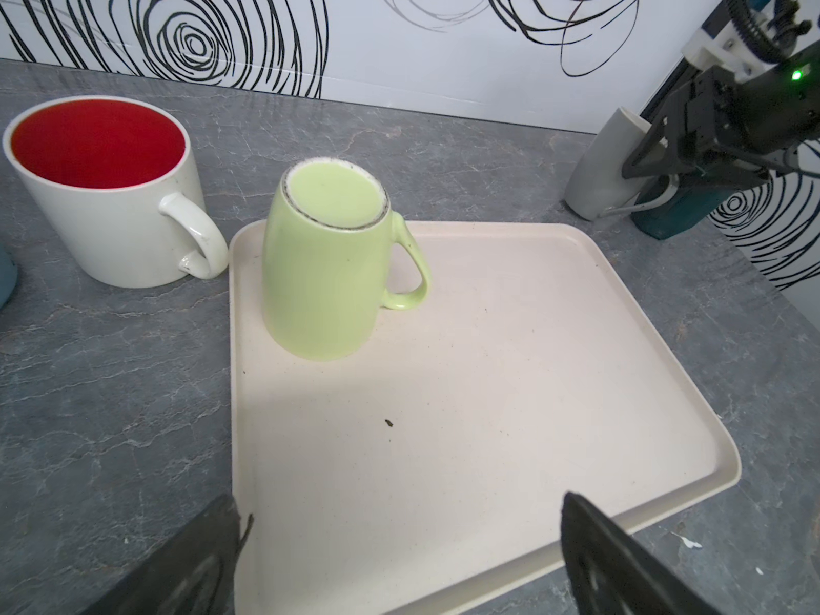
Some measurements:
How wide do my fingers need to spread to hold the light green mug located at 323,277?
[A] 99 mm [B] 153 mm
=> [A]
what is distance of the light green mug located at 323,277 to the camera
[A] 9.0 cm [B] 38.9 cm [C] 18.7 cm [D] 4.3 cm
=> [C]
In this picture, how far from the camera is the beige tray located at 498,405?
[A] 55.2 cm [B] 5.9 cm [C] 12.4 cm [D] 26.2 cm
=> [D]
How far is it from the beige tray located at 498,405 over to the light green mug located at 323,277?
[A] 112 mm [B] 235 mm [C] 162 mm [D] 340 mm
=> [C]
